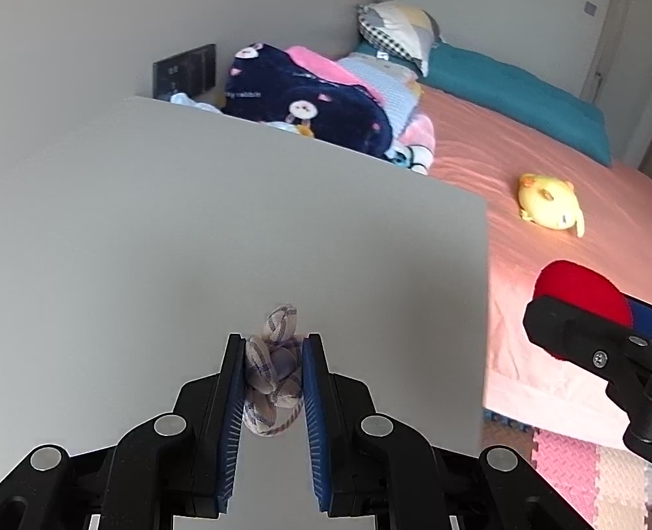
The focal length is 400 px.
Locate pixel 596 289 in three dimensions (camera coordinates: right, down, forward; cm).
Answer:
(11.1, 1.0, 13.7)

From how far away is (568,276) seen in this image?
14.2cm

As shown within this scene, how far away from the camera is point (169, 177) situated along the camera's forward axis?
0.357 metres

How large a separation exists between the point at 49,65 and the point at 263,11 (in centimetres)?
57.7

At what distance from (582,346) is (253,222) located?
26.9 cm

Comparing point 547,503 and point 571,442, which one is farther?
point 571,442

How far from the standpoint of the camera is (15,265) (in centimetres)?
24.0

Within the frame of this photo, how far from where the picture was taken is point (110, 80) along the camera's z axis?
438mm

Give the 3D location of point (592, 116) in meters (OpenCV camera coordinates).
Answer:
(1.423, -0.752, 1.672)

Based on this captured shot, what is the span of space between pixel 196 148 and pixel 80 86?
0.185 m

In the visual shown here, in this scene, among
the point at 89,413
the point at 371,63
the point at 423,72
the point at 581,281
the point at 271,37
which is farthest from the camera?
the point at 423,72

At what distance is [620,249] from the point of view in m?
1.034

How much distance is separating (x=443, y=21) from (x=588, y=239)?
2.143 meters

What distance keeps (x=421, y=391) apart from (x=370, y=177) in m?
0.250

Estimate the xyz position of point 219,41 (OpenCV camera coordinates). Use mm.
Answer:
(-189, -419, 653)

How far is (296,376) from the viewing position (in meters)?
0.117

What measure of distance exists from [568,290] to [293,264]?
0.671 ft

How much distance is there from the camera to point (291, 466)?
0.192 metres

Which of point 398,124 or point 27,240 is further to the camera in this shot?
point 398,124

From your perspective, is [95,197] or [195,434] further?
[95,197]

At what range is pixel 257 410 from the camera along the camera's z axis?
0.120m

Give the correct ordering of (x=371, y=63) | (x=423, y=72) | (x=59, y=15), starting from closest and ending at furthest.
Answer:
(x=59, y=15) → (x=371, y=63) → (x=423, y=72)

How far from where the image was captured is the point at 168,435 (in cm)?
7.1
